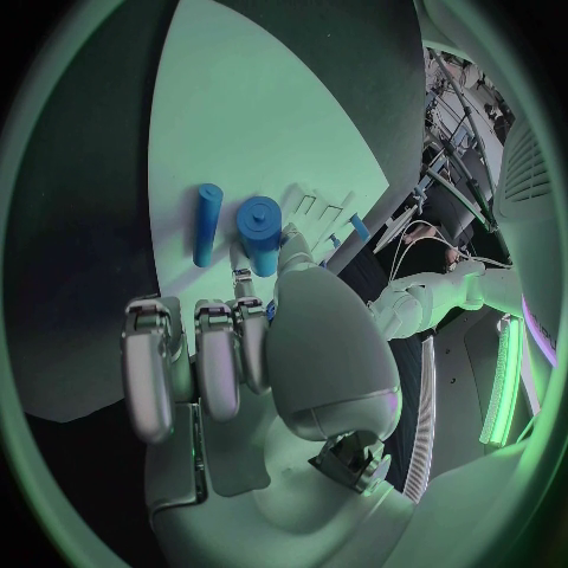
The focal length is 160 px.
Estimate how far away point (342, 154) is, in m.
0.130
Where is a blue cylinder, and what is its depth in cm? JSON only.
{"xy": [210, 200], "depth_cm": 7.6}
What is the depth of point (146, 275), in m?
0.099
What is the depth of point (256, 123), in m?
0.073
